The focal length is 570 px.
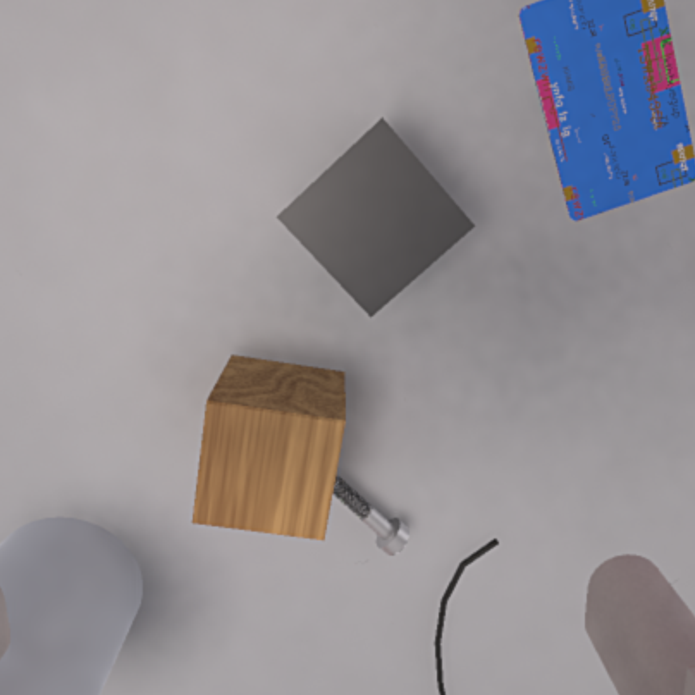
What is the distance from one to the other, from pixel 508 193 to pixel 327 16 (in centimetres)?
9.9

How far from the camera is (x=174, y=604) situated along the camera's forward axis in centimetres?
29.1

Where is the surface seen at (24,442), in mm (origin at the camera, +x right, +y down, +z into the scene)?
(-143, 42, 263)

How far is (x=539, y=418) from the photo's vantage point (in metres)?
0.262

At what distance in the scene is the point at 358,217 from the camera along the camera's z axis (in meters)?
0.186

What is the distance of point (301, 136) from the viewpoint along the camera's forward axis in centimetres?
22.1

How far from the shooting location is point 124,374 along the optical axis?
25.3 cm

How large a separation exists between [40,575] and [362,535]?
0.136 m

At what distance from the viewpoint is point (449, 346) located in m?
0.250

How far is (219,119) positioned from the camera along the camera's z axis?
8.62 inches

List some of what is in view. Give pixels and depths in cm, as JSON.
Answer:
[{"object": "mug", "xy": [50, 651], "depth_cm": 21.9}, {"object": "bolt", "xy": [372, 516], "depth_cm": 26.4}, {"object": "block", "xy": [270, 448], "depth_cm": 21.0}, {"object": "card", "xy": [609, 90], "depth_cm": 21.6}]

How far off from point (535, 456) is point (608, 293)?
0.081 metres

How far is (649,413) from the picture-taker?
0.262m

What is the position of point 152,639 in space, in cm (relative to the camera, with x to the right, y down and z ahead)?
(-9.5, 14.1, 29.7)
